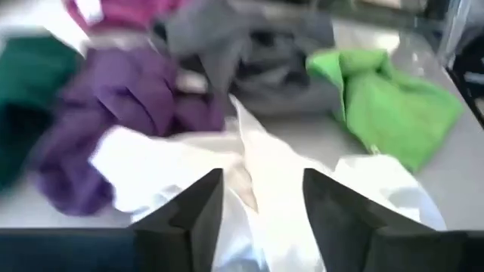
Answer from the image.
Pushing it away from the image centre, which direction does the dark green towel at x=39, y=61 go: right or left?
left

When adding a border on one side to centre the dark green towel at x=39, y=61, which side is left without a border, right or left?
right

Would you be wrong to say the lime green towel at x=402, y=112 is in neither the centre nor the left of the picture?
no

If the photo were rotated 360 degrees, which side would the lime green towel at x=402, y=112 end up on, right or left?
right

